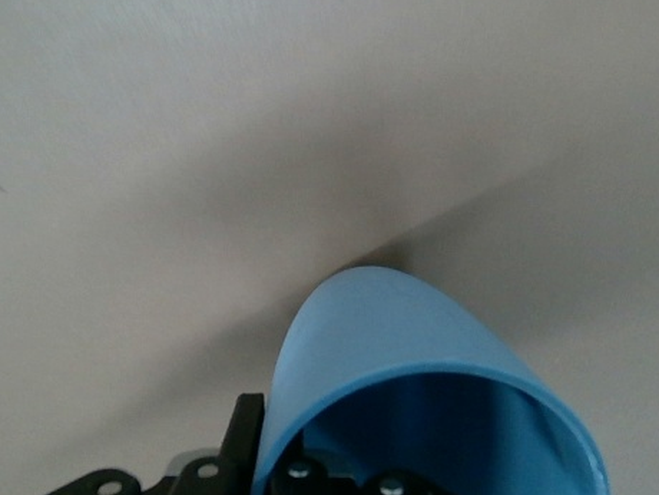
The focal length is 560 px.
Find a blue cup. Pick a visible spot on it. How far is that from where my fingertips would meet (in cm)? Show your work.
Where the fingertips would meet: pixel (267, 427), depth ≈ 16.4 cm
Blue cup: pixel (462, 425), depth ≈ 18.8 cm
Forward = object depth − fingertip depth = 18.8 − 16.4 = 2.4 cm
Right of the fingertips ≈ 6.5 cm
Down from the fingertips ≈ 0.9 cm
Distance = √(forward² + right² + down²) = √(2.4² + 6.5² + 0.9²) = 7.0 cm
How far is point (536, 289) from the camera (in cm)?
21.7
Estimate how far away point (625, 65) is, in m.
0.189
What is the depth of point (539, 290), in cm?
21.7
